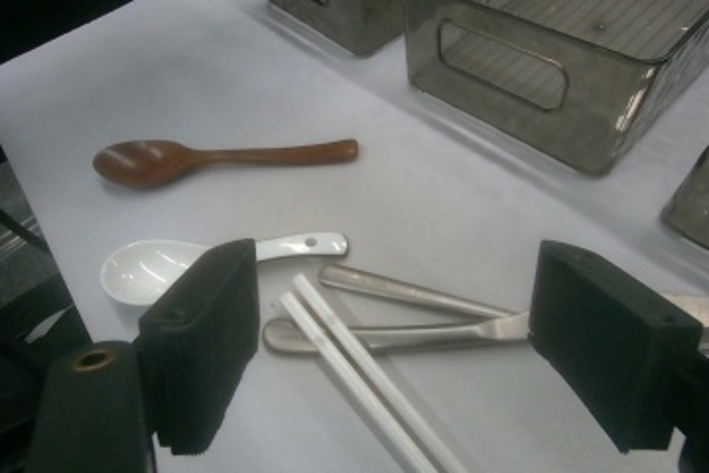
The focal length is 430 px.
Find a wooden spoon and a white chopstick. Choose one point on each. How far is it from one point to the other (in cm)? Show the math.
Wooden spoon: pixel (146, 162), depth ≈ 28.5 cm
White chopstick: pixel (383, 385), depth ≈ 19.4 cm
Gap across the image ≈ 19.1 cm
Depth gap = 28.5 − 19.4 = 9.1 cm
Total distance = √(gap across the image² + depth gap²) = √(19.1² + 9.1²) = 21.2 cm
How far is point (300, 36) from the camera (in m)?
0.367
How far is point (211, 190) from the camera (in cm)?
28.5
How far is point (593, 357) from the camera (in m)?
0.079
